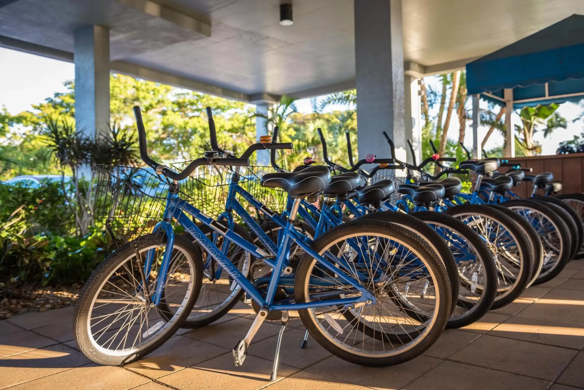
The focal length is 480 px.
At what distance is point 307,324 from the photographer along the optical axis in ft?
7.53

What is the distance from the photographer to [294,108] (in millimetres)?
13977

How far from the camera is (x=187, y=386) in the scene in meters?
2.13

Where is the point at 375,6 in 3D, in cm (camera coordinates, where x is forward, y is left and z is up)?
(652, -114, 255)

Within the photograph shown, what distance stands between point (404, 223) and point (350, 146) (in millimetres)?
2133

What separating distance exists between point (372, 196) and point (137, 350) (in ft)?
4.90

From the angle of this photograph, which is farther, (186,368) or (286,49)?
(286,49)

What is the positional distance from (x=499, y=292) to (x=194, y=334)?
6.52 feet

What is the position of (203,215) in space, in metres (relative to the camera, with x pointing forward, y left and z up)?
(2.48, 0.45, -0.11)

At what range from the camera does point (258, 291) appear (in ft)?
7.80

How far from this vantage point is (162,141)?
20.9 m

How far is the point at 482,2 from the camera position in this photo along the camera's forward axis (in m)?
8.00

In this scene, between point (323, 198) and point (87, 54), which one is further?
point (87, 54)

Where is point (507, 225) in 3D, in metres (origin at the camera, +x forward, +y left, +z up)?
(2.96, -1.32, -0.19)

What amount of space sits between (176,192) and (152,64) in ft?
34.9

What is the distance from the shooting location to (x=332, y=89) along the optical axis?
48.4 feet

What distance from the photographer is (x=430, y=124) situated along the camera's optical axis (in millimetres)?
17672

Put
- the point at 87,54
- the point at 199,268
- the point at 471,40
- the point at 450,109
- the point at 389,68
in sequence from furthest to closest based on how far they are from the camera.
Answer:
the point at 450,109 → the point at 471,40 → the point at 87,54 → the point at 389,68 → the point at 199,268

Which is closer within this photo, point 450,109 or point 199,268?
point 199,268

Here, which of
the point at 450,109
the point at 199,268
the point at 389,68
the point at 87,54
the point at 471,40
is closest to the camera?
the point at 199,268

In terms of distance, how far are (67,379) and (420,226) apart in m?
1.79

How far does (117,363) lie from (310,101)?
29.8 meters

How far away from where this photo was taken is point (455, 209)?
3062 mm
